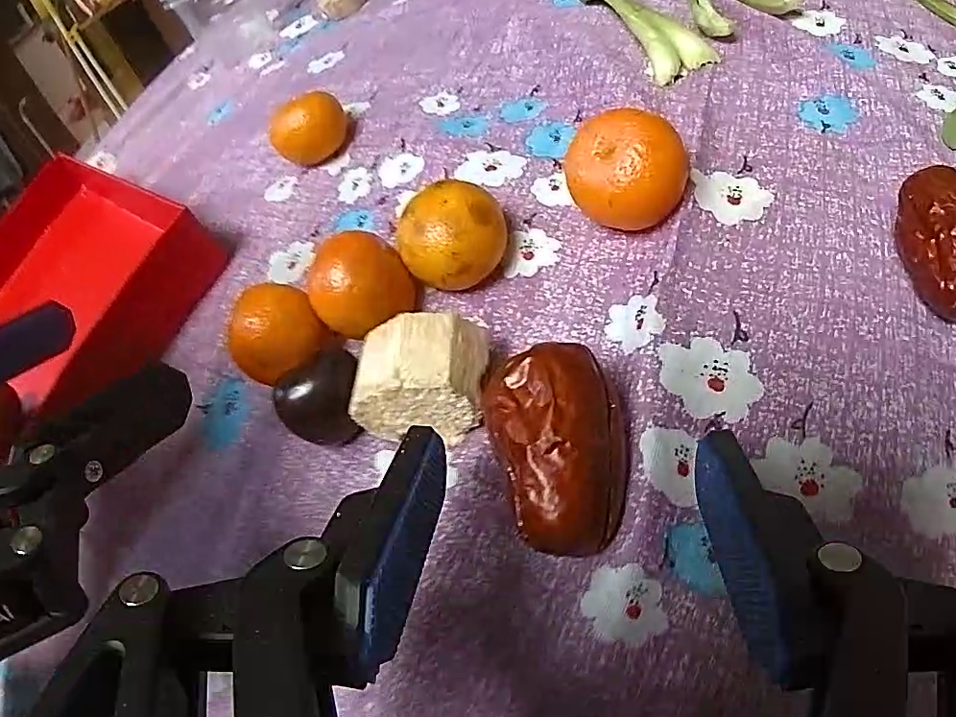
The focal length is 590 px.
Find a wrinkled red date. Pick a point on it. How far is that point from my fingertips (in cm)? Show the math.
Where the fingertips would meet: at (571, 449), depth ≈ 12.9 cm
Wrinkled red date: at (562, 446), depth ≈ 11.7 cm
Ahead = object depth − fingertip depth = 11.7 − 12.9 = -1.2 cm
Right of the fingertips ≈ -0.2 cm
Down from the fingertips ≈ -0.4 cm
Distance = √(ahead² + right² + down²) = √((-1.2)² + (-0.2)² + (-0.4)²) = 1.3 cm
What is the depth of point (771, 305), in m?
0.153
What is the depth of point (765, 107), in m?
0.201
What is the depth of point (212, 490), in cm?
15.4
